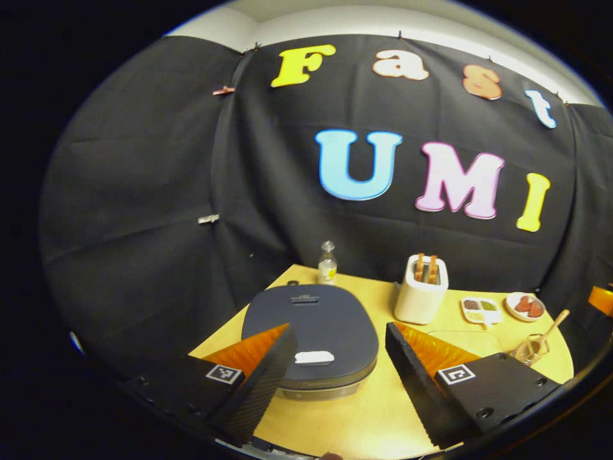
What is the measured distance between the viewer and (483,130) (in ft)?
1.52

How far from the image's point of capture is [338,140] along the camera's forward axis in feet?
2.30

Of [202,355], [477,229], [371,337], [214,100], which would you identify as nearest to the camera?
[371,337]

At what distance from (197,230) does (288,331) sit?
0.85m

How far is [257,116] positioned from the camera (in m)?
0.76

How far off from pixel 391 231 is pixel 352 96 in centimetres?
62.9

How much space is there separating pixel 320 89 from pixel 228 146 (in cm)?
49.4

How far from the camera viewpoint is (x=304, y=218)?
80.3cm

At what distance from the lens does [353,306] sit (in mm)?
347

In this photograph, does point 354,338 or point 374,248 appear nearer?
point 354,338

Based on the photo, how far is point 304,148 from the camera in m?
0.76

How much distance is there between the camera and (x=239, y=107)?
2.522ft

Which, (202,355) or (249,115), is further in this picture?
(249,115)

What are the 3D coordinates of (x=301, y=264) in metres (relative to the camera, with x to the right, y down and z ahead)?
(-0.025, 0.164, 0.857)

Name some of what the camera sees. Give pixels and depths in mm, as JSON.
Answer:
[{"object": "rice cooker", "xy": [309, 319], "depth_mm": 313}, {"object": "white button", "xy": [314, 358], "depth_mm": 236}]

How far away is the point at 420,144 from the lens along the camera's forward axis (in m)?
0.59

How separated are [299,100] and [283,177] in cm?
39.1

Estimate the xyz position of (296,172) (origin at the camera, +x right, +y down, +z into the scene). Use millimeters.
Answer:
(-45, -258, 788)
